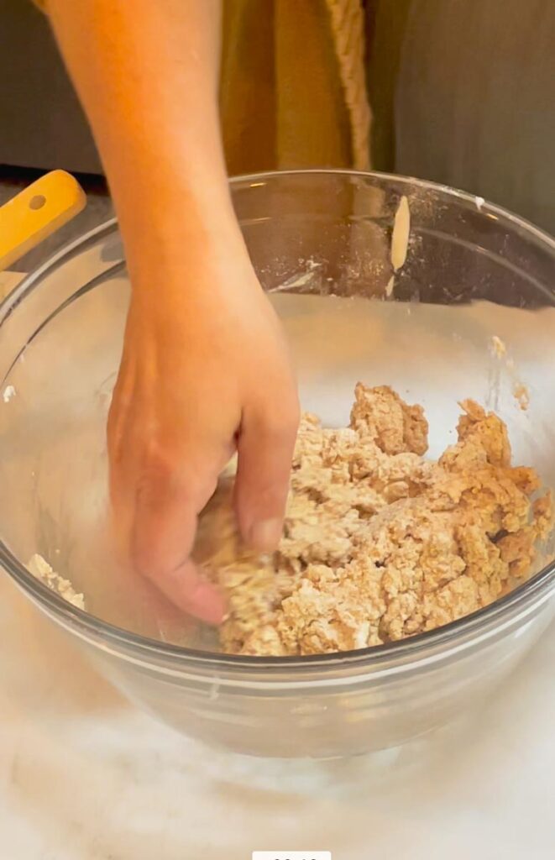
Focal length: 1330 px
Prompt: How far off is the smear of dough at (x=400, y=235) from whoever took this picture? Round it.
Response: Close to 0.63 meters.

